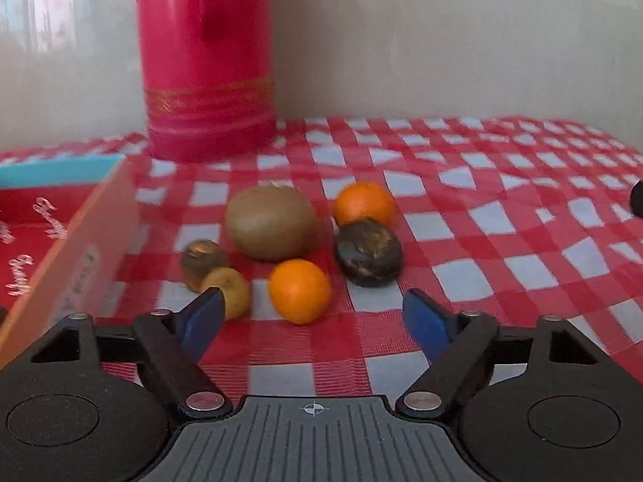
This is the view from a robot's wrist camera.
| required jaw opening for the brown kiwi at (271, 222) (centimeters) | 5.8 |
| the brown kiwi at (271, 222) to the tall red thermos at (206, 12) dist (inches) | 7.6 |
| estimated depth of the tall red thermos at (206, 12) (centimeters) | 27.1 |
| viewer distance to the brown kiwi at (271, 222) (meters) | 0.215 |
